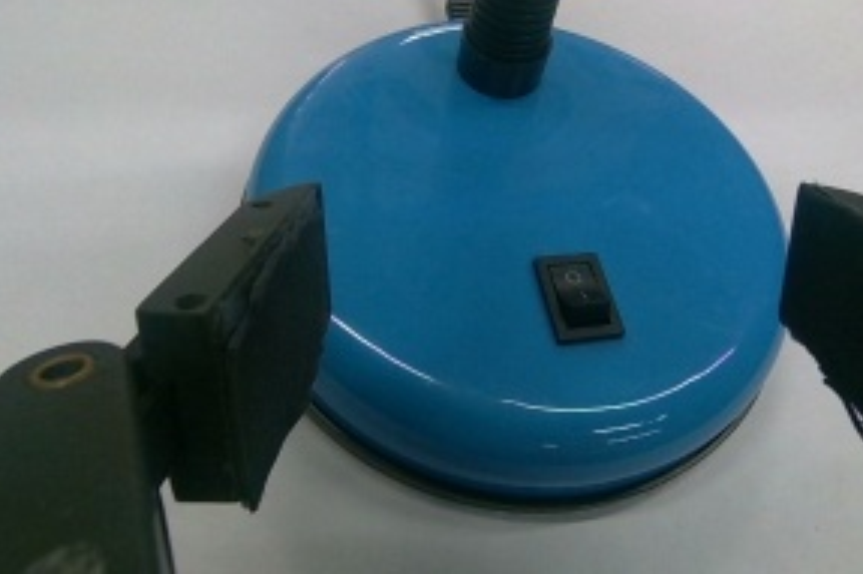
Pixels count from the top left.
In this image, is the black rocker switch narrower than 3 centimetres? yes
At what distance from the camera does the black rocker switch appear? 14.2 centimetres
